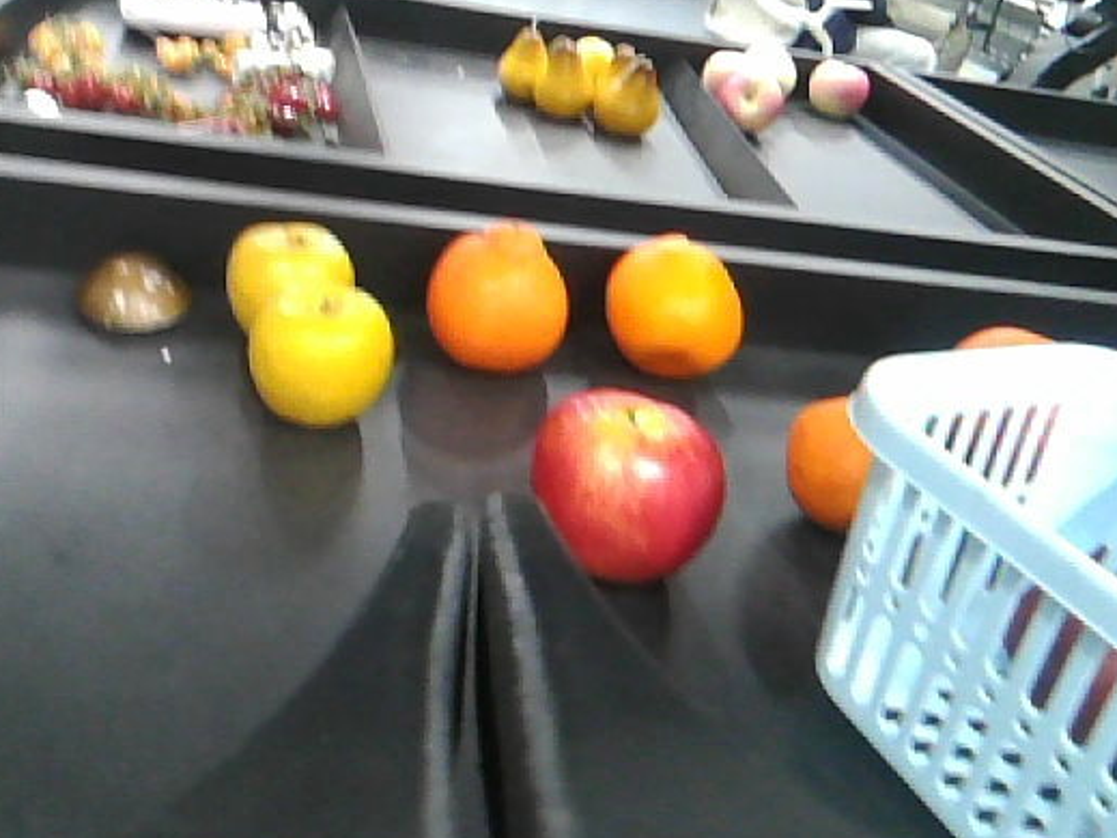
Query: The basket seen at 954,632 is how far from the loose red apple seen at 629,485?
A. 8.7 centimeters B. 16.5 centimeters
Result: B.
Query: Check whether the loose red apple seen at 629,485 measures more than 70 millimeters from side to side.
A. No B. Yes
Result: B.
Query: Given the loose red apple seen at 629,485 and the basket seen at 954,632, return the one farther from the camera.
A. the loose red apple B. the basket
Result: A.
